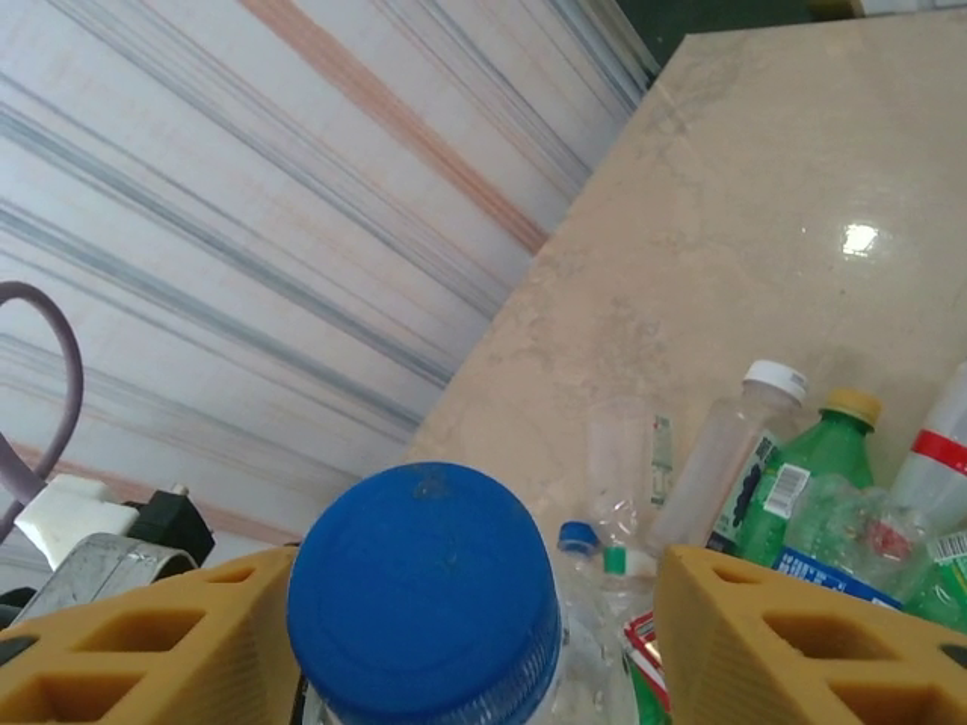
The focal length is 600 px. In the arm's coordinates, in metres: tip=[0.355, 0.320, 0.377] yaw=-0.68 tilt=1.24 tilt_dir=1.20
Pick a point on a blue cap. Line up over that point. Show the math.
Blue cap: pixel (420, 591)
Where the gripper would land: (484, 573)
Gap right in the picture ~ 0.005 m (as if seen from straight overhead; perspective puts the point's pixel left of the landing spot)
Gap up in the picture ~ -0.008 m
Picture right, in the arm's axes = (cos(yaw), sin(yaw)) = (cos(-0.68), sin(-0.68)) = (0.778, -0.629)
Picture up, in the arm's axes = (-sin(yaw), cos(yaw)) = (0.629, 0.778)
Move = gap right * picture right + gap up * picture up = 0.005 * (0.778, -0.629) + (-0.008) * (0.629, 0.778) = (-0.001, -0.009) m
Target = tip + move = (0.355, 0.320) + (-0.001, -0.009) = (0.354, 0.311) m
Distance to move = sqrt((-0.001)**2 + (-0.009)**2) = 0.009 m
Lined up to begin with (within 0.02 m)? 0.009 < 0.02, so yes
